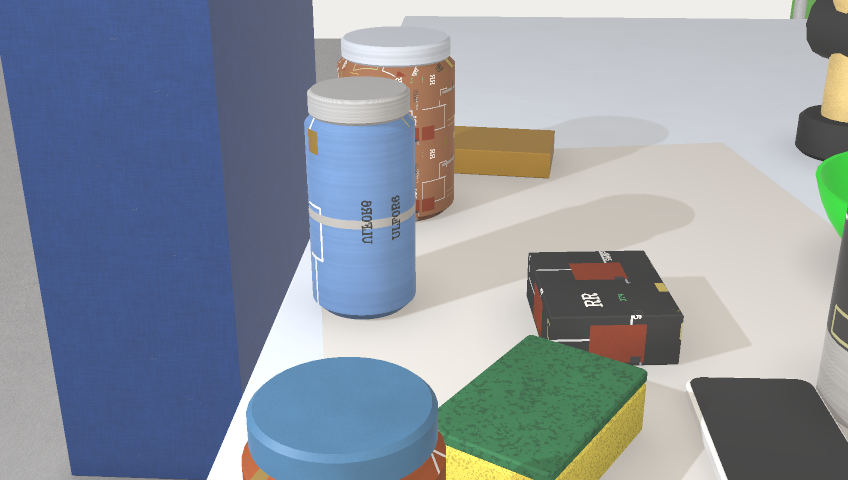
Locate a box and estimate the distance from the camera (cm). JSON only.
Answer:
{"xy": [503, 151], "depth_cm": 84.9}

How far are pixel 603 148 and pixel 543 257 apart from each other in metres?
0.34

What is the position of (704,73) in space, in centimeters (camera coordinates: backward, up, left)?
(-120.8, 20.3, -34.3)

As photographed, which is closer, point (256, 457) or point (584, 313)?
point (256, 457)

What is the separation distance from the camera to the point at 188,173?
1.46 meters

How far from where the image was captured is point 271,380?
349 millimetres

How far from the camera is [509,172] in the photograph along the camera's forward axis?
85.5 centimetres

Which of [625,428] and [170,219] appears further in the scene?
[170,219]

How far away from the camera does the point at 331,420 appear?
32.5 centimetres

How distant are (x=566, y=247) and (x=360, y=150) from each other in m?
0.21

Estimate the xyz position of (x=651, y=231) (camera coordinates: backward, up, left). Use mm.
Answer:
(-741, 6, -170)

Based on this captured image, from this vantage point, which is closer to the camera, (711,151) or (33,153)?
(711,151)

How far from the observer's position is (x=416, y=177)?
29.13 inches

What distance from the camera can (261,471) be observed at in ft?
1.07

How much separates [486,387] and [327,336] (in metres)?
0.15

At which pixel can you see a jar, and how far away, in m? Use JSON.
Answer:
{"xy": [361, 195], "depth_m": 0.573}

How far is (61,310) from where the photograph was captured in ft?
5.12

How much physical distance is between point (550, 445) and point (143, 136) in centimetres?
113.8

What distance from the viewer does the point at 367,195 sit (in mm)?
573
